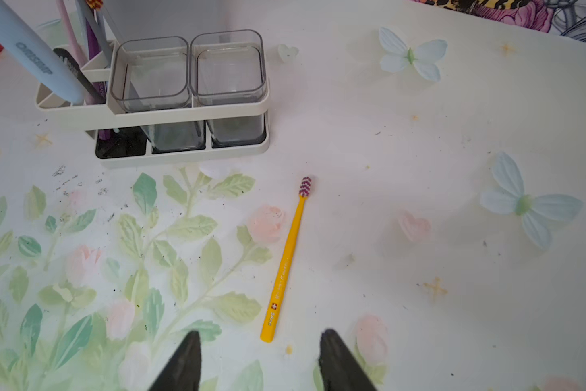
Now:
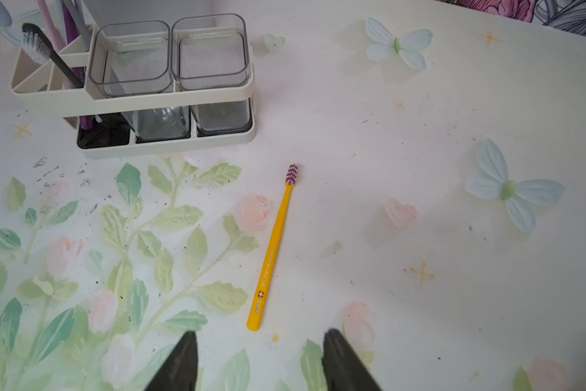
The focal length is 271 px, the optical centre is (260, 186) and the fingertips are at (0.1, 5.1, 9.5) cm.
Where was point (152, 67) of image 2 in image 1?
[169, 80]
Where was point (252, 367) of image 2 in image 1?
[265, 378]
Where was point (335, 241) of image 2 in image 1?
[348, 253]
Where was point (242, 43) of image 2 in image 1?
[259, 58]
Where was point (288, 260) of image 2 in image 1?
[301, 272]
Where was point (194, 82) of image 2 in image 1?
[212, 98]
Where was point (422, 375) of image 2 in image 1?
[435, 390]
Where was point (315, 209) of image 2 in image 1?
[328, 221]
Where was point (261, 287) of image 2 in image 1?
[275, 298]
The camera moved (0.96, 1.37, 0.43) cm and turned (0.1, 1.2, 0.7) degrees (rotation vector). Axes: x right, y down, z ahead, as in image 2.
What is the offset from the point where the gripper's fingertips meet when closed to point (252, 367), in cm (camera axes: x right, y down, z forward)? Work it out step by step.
Same point in image 1: (265, 378)
Lens distortion: small, but non-square pixels can throw off triangulation
Estimated depth ≈ 27.3 cm
Right of the camera ≈ -0.8 cm
Down from the camera ≈ 17.0 cm
Offset = (right, down, depth) − fingertips = (-0.8, 17.0, 27.3) − (0.1, 5.1, 9.5) = (-0.9, 11.9, 17.8) cm
Between the fingers? no
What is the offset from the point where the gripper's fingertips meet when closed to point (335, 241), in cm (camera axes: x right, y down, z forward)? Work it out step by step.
Same point in image 1: (348, 253)
Lens distortion: small, but non-square pixels can throw off triangulation
Estimated depth ≈ 31.6 cm
Right of the camera ≈ 8.8 cm
Down from the camera ≈ 5.9 cm
Offset = (right, down, depth) − fingertips = (8.8, 5.9, 31.6) − (0.1, 5.1, 9.5) = (8.7, 0.8, 22.1) cm
Between the fingers? no
